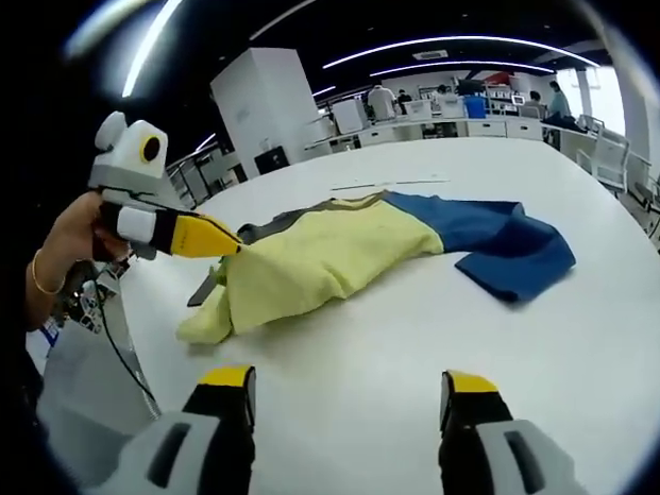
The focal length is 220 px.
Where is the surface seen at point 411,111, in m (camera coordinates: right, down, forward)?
(0.790, -1.402, 1.851)

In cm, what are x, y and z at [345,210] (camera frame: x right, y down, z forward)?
(2.9, -6.7, 40.4)

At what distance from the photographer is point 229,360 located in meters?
0.200

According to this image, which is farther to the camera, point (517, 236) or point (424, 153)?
point (424, 153)

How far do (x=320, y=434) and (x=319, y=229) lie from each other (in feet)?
0.959

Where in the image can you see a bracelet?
(35, 280)

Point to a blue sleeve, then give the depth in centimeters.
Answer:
[503, 244], 19.3 centimeters

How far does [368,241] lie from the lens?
10.30 inches

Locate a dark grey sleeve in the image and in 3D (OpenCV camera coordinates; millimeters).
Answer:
(278, 224), at (-106, -48, 457)

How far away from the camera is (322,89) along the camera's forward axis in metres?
5.184

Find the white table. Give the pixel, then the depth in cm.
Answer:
(418, 335), 16.2 cm

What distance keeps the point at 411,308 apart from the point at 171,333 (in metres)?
0.360

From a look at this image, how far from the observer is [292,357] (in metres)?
0.183

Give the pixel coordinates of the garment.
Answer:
(333, 255)

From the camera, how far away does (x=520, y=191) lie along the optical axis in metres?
0.289

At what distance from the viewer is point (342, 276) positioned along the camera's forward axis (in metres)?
0.226

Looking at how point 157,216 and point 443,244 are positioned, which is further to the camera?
point 443,244

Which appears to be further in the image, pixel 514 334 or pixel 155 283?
pixel 155 283

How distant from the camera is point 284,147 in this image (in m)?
2.640

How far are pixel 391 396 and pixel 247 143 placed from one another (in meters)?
3.430

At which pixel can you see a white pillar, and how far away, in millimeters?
[264,106], 2422 millimeters

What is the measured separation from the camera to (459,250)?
229 mm

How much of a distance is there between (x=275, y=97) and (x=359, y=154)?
2334 mm
